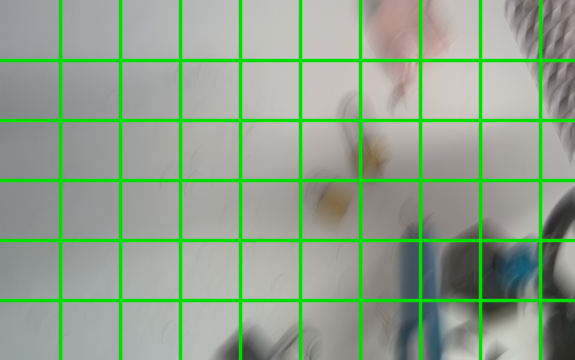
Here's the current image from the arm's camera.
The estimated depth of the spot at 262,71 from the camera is 38.5 cm.
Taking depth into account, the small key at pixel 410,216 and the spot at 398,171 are 4.6 cm apart.
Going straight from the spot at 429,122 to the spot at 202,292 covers 30.2 cm.
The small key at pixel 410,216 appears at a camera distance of 40.0 cm.
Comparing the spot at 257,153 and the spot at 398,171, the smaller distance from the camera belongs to the spot at 257,153.
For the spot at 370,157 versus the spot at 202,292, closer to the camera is the spot at 202,292.
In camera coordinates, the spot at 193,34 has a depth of 36.8 cm.
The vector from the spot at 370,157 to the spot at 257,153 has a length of 10.8 cm.
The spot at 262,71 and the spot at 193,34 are 6.1 cm apart.
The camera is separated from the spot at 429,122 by 46.0 cm.
